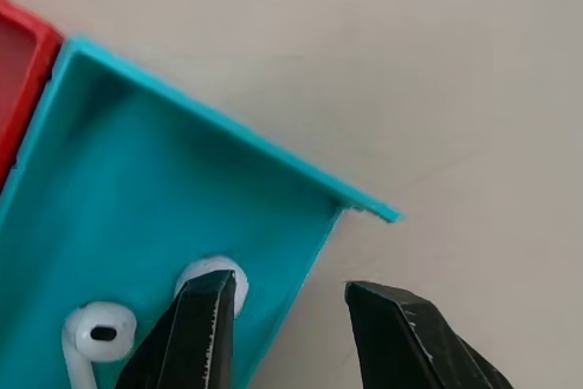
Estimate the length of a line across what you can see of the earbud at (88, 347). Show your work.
Physical span: about 1.4 cm
Edges: (62, 329), (109, 361)
Span in pixels = sqrt((109 - 62)^2 + (361 - 329)^2) = 57 px
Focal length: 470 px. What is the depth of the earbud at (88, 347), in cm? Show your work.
Depth = focal length * physical span / span in pixels = 470 * 1.4 / 57 = 11.5 cm
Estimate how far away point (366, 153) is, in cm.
12.3
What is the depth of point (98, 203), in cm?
11.0
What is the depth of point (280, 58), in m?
0.112
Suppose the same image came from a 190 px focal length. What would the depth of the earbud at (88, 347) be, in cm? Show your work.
Depth = focal length * physical span / span in pixels = 190 * 1.4 / 57 = 4.7 cm
